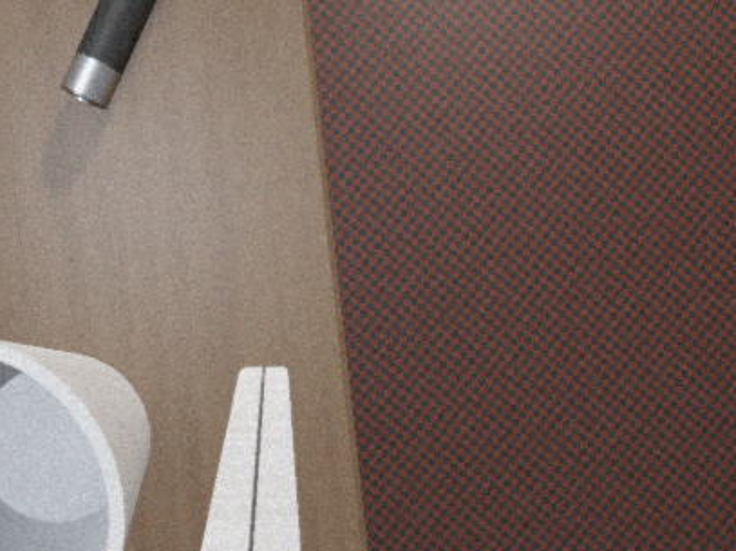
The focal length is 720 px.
Distance from camera: which is greater, the spot at pixel (x=537, y=132) or the battery at (x=114, y=29)? -> It would be the spot at pixel (x=537, y=132).
Compute the depth of the spot at pixel (x=496, y=15) in camera coordinates. -> The depth is 1.114 m.
Need the camera-distance difference: the spot at pixel (x=599, y=94) minus the spot at pixel (x=290, y=71). -> The spot at pixel (x=599, y=94) is farther by 0.903 m.
